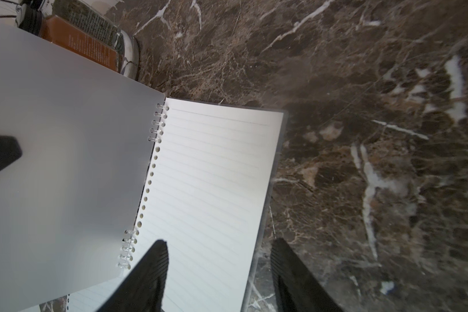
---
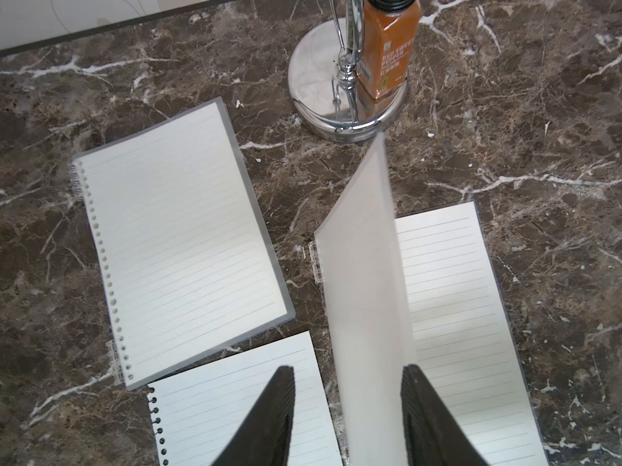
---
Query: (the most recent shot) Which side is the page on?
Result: Right
